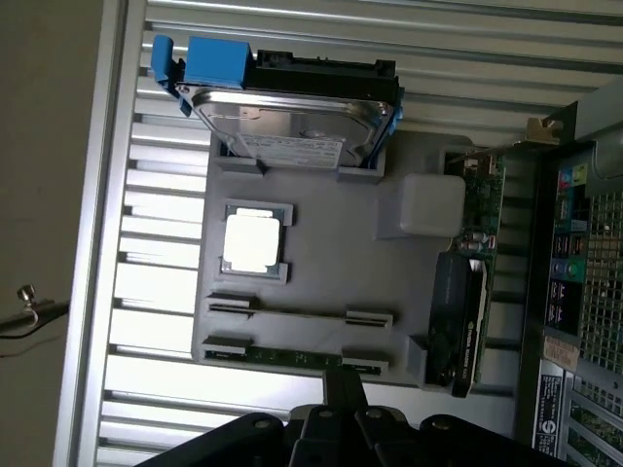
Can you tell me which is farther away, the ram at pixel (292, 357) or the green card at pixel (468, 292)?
the ram
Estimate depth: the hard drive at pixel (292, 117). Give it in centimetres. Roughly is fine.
19 cm
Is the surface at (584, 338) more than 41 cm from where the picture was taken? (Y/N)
N
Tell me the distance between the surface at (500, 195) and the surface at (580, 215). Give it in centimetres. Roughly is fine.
8 cm
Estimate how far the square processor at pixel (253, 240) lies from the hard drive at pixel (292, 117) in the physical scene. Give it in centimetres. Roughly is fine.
14 cm
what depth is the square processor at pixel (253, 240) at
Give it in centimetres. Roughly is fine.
30 cm
